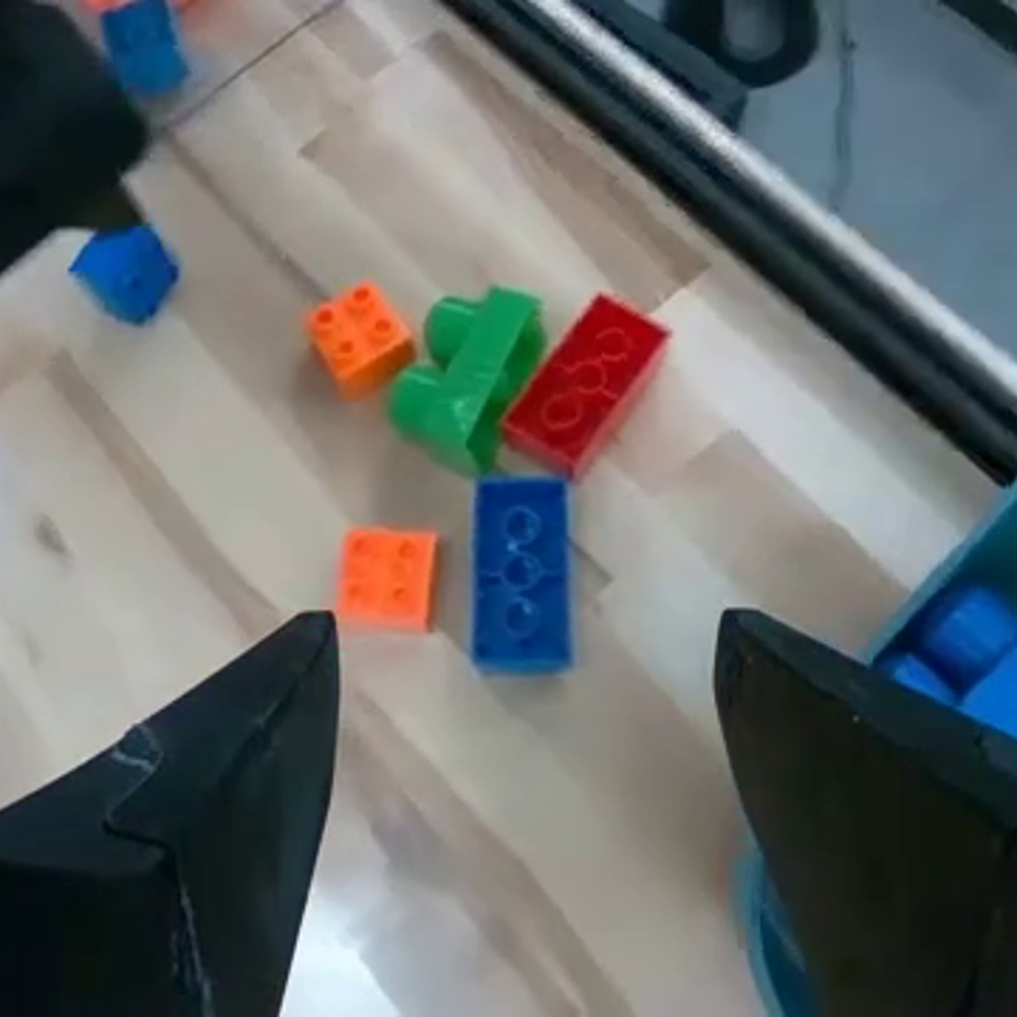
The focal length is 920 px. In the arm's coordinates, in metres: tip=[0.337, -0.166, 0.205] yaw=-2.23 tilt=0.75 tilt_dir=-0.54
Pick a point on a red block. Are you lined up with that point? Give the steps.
Red block: at (594, 371)
Where the gripper would land, going straight down: (570, 793)
Gap right in the image ≈ 0.015 m
Gap up in the image ≈ 0.143 m
Image right, in the arm's axes = (cos(yaw), sin(yaw)) = (cos(-2.23), sin(-2.23)) = (-0.612, -0.790)
Image up, in the arm's axes = (-sin(yaw), cos(yaw)) = (0.790, -0.612)
Move = gap right × image right + gap up × image up = 0.015 × (-0.612, -0.790) + 0.143 × (0.790, -0.612) = (0.104, -0.099) m
Goal = tip + move = (0.337, -0.166) + (0.104, -0.099) = (0.441, -0.265) m
Length of the move = √(0.104² + (-0.099)²) = 0.144 m
Lined up (within 0.02 m)? 0.144 ≥ 0.02, so no
